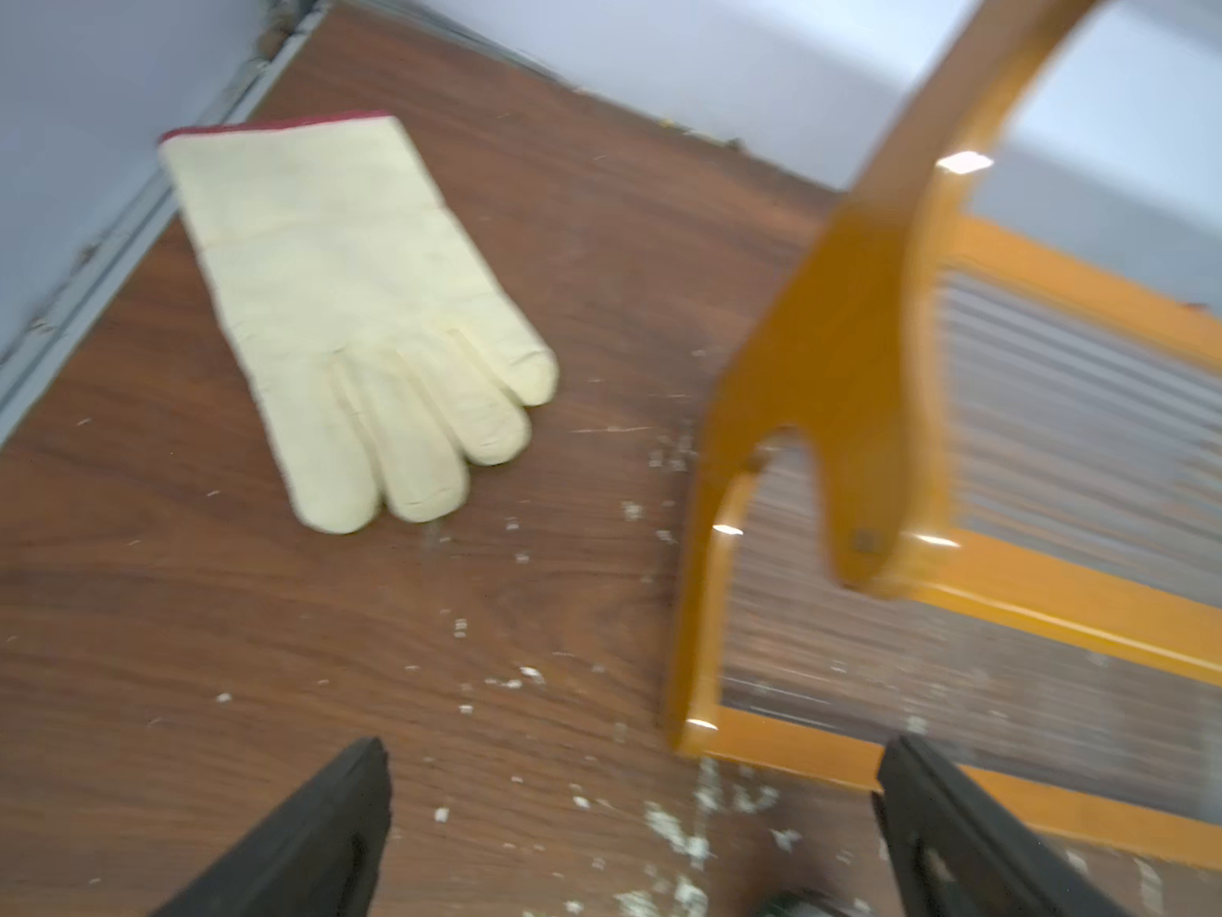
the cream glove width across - 0.139 m
